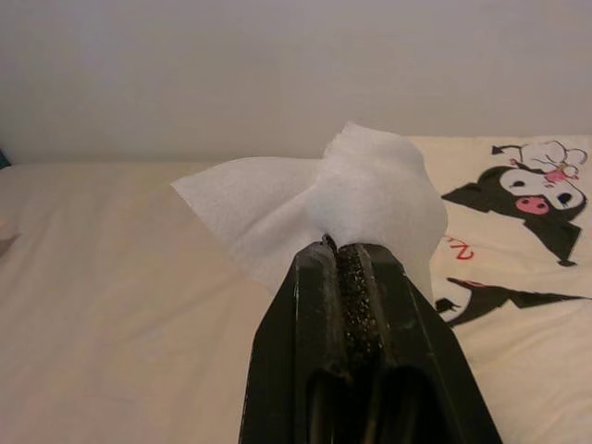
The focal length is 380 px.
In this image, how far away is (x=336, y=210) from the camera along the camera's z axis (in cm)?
10.5

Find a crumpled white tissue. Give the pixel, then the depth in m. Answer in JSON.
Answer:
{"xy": [360, 199], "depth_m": 0.104}

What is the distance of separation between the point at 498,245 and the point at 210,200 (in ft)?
1.576

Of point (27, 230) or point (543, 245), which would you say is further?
point (27, 230)

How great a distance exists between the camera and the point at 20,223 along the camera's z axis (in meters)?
0.853

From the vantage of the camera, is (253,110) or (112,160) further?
(112,160)

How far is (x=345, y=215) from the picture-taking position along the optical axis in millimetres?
102

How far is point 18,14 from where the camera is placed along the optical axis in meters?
0.826

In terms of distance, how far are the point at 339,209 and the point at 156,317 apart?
0.552 metres

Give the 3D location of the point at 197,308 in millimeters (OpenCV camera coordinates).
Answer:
(-155, 142, 578)

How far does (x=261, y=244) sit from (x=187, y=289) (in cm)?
52.9

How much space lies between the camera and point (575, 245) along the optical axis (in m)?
0.486

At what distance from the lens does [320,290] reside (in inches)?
2.72

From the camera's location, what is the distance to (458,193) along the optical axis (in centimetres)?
60.7

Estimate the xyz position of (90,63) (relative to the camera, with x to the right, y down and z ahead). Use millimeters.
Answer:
(-478, -355, 854)

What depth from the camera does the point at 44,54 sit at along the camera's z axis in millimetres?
866

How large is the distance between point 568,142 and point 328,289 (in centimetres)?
72.5

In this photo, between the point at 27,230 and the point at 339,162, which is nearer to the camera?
the point at 339,162
